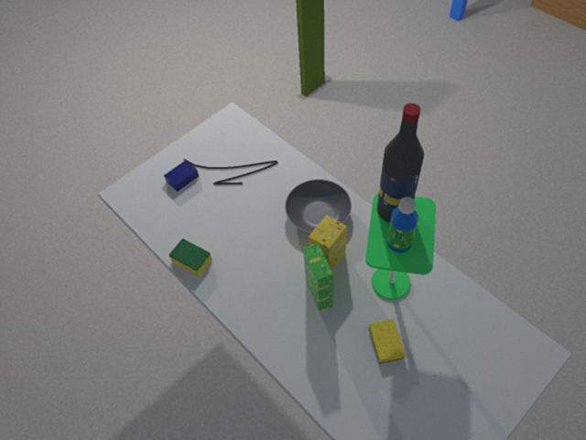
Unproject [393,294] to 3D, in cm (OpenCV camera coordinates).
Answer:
(24.8, 18.5, 129.9)

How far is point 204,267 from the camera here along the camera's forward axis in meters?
1.37

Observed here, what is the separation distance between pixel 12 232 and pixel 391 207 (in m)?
2.04

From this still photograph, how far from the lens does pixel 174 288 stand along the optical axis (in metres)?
2.25

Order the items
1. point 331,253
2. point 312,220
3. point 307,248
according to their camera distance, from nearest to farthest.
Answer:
point 307,248 → point 331,253 → point 312,220

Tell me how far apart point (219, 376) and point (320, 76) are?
1654 millimetres

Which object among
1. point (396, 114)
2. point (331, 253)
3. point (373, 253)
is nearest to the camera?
point (373, 253)

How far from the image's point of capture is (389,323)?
48.85 inches

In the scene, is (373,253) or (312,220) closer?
(373,253)

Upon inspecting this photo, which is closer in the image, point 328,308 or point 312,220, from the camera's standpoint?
point 328,308

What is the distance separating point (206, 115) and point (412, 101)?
1.10m

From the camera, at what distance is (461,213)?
2378mm

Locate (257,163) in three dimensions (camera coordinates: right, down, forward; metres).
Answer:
(-0.105, -0.168, 1.564)

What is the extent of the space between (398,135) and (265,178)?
63.8cm

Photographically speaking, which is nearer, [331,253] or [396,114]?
[331,253]

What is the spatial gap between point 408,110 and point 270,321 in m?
0.63

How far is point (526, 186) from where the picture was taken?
8.006 ft

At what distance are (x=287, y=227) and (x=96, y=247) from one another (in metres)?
1.30

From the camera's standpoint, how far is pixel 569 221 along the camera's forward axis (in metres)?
2.32

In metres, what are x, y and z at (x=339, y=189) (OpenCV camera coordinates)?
(0.128, -0.085, 1.460)

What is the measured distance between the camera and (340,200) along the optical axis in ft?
4.78

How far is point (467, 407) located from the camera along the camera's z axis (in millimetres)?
1148

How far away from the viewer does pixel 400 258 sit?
1.09 metres
